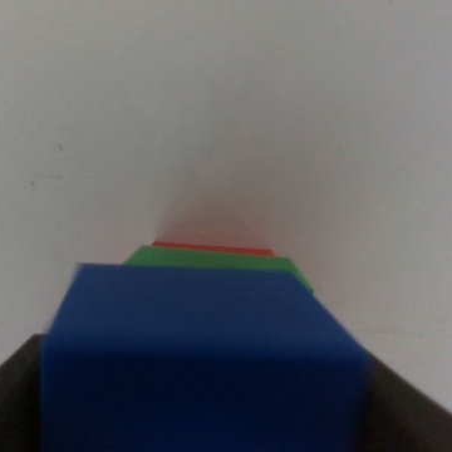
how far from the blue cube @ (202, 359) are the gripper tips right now ~0.017 m.
